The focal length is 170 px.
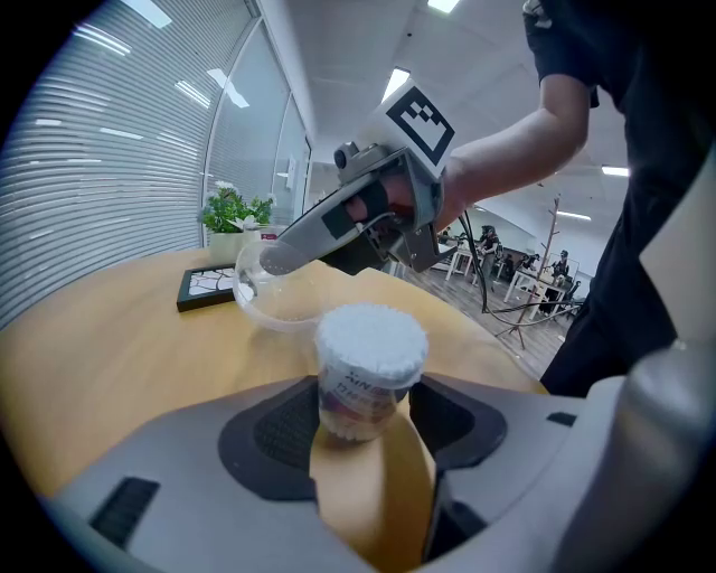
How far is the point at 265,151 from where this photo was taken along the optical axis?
50.78 inches

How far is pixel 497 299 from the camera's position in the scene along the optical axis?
293.9cm

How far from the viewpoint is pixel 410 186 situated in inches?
4.06

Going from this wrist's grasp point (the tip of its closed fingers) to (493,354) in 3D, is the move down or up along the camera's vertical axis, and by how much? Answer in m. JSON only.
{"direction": "down", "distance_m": 0.038}

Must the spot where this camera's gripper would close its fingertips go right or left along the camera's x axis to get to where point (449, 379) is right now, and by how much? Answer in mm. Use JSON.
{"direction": "right", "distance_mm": 38}

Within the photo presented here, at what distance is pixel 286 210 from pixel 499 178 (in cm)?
282.5

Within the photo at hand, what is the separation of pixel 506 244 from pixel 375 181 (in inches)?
243.06

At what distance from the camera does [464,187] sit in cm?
13.0

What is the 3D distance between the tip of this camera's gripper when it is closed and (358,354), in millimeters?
58

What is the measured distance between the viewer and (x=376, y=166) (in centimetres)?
10.4

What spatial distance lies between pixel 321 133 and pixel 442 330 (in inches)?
168.02

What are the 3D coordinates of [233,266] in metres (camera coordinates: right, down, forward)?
(-0.265, -0.045, 0.301)

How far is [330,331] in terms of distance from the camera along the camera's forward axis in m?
0.068

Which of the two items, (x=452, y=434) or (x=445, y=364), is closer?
(x=452, y=434)

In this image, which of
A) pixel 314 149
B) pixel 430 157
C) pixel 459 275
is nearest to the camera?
pixel 430 157

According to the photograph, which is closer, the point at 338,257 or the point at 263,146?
the point at 338,257

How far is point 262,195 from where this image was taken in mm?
1500

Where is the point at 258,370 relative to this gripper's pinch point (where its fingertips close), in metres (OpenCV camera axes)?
(-0.094, 0.017, 0.013)

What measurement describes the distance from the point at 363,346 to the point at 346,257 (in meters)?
0.127

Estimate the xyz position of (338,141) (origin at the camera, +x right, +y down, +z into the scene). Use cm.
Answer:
(-46.6, -311.2, 287.6)

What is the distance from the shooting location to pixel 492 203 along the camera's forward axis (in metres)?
3.658

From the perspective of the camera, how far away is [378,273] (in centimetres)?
46.1

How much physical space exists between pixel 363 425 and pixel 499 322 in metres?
2.768

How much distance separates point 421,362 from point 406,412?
82 mm

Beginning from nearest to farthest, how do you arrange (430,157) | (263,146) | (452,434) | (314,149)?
(452,434)
(430,157)
(263,146)
(314,149)

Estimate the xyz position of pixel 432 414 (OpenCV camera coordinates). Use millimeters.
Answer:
(36, 62, 68)

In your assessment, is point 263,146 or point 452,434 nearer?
point 452,434
